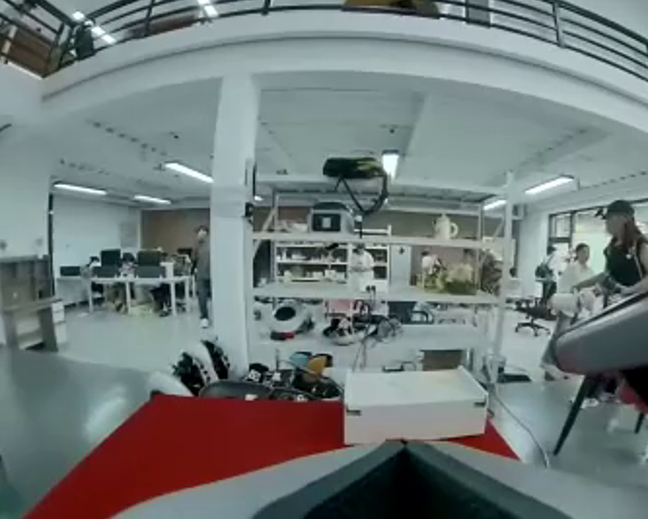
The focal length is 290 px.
- Next: pixel column 417, row 430 or pixel column 236, row 140, which is closer to the camera?
- Pixel column 417, row 430.
- Does pixel column 576, row 127 lie beyond 98 centimetres of the camera? Answer yes or no.
- Yes.
- Quick sanity check: pixel column 216, row 288 more than 100 centimetres out from the camera? Answer yes or no.
- Yes.
- Depth to pixel column 341, row 343, please. Round it. Say it as you would aloud.
- Two hundred ten centimetres.
- is pixel column 446, row 158 more distant from the lens than pixel column 390, row 43
Answer yes or no.
- Yes.
- Length of the straight line joining pixel column 417, row 430 and pixel column 576, row 127? Round it. Say it as you would aloud.
- Three hundred seventy-nine centimetres.
